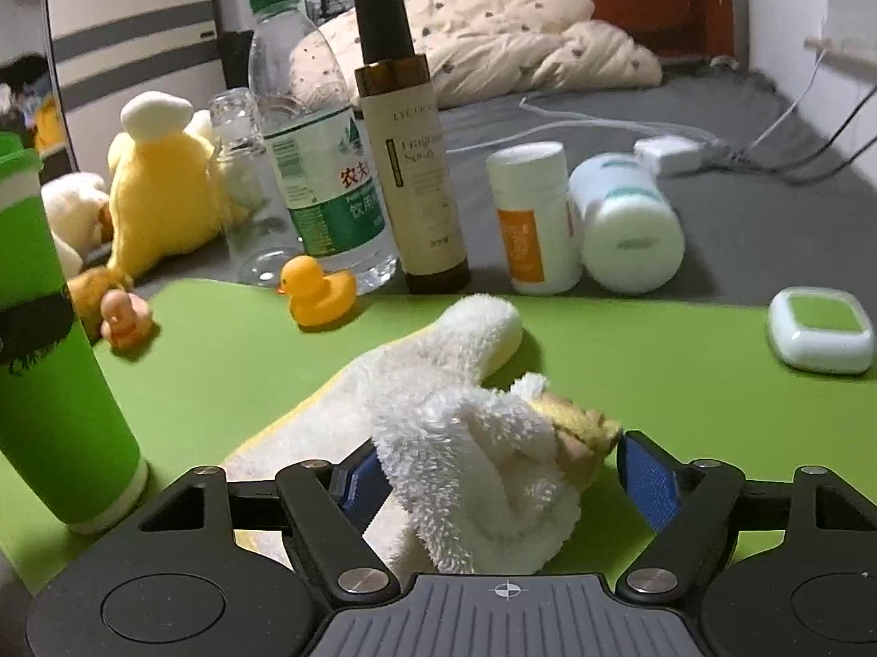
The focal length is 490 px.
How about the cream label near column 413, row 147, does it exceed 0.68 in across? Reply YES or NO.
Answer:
YES
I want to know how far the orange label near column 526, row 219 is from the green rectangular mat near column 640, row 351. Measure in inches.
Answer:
Around 3.7 in.
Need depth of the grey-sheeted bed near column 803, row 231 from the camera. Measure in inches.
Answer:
I'd say 12.5 in.
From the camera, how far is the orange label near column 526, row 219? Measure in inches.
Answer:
Close to 10.3 in.
